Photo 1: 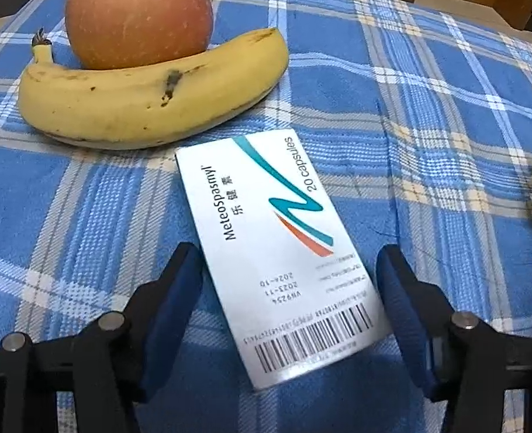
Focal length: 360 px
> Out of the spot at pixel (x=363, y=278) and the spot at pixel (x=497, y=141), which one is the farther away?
the spot at pixel (x=497, y=141)
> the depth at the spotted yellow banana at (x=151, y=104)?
Its depth is about 130 mm.
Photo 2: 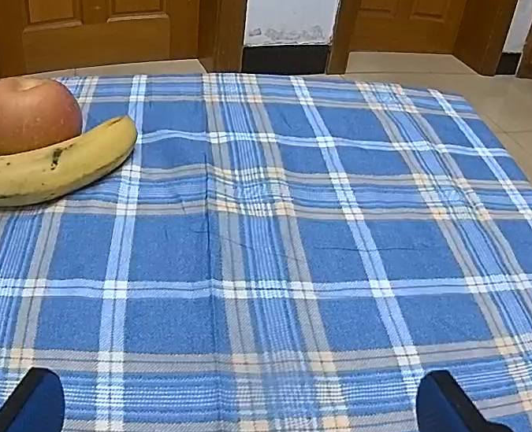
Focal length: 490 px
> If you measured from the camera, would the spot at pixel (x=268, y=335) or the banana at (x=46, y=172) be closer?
Should be the spot at pixel (x=268, y=335).
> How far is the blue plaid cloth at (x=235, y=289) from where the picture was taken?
It's 268 mm away.
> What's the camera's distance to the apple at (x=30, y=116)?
Depth: 294 mm.
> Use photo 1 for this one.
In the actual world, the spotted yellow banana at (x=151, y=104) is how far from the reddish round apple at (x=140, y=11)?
About 44 mm, straight-line.
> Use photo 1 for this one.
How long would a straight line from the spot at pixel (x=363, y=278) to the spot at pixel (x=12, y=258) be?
I get 136 mm.
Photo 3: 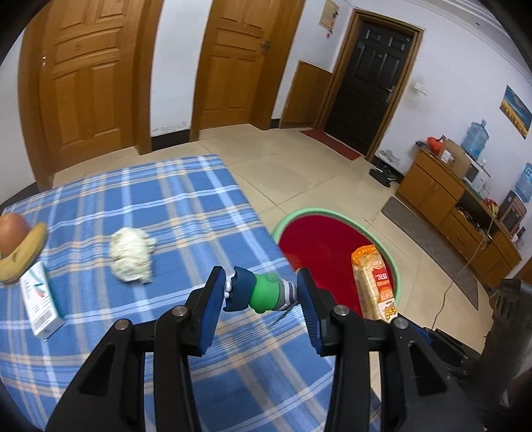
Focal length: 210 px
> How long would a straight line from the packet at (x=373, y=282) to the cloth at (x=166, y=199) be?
Close to 294 mm.
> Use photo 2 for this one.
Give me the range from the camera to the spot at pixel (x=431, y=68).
2100 mm, roughly.
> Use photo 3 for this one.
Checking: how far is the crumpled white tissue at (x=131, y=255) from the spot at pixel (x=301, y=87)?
approx 2530 mm
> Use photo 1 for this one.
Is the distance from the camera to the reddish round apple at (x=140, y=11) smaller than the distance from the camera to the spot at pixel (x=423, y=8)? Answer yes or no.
Yes
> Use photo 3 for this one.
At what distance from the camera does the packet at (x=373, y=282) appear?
Maybe 166 mm.
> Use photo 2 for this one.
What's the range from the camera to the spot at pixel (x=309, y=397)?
About 221 mm from the camera.
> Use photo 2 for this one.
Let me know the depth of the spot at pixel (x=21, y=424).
About 83 mm.
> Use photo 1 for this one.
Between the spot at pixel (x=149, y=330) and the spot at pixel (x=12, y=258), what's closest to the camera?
It looks like the spot at pixel (x=149, y=330) is nearer.
